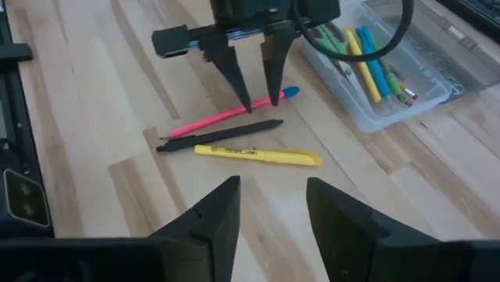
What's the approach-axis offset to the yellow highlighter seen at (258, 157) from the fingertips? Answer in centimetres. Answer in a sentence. The forward offset of the yellow highlighter seen at (258, 157) from the gripper's fingertips along the gripper's axis is 15.3 centimetres.
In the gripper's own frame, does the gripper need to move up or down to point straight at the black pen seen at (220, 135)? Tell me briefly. Shift down.
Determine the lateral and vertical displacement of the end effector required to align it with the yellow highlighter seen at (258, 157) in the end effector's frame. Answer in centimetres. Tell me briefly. Go 0.4 centimetres to the left and 5.4 centimetres down.
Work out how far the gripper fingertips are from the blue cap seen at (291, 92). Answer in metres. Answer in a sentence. Measured from the fingertips, the blue cap seen at (291, 92) is 0.237 metres away.
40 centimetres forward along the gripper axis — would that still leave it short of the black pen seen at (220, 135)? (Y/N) N
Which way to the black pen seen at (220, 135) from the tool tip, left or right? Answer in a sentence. Relative to my fingers, the black pen seen at (220, 135) is on my left.
